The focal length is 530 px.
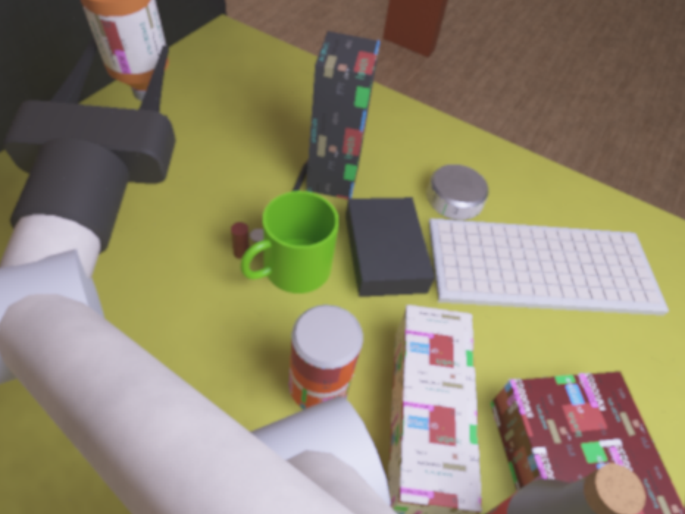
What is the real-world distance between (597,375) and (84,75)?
23.83 inches

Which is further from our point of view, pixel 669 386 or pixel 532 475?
pixel 669 386

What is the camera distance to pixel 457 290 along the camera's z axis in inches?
26.28

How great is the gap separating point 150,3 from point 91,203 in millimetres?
219

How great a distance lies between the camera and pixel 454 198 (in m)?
0.737

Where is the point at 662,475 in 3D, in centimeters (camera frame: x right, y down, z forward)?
(30.3, 20.6, 50.4)

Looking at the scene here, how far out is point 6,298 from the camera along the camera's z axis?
0.359 metres

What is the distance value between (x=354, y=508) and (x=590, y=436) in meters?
0.366

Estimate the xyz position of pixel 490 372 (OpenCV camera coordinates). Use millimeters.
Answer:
(173, 135, 623)

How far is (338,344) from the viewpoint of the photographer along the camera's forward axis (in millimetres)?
488

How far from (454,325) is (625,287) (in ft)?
0.925

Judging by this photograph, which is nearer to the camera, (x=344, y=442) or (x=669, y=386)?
(x=344, y=442)

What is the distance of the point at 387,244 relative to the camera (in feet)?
2.206

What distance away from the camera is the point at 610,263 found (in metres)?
0.719

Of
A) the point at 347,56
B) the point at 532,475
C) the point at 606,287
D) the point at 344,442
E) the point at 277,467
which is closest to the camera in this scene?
the point at 277,467

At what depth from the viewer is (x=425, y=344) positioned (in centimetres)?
55.5

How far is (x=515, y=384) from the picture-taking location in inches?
21.48
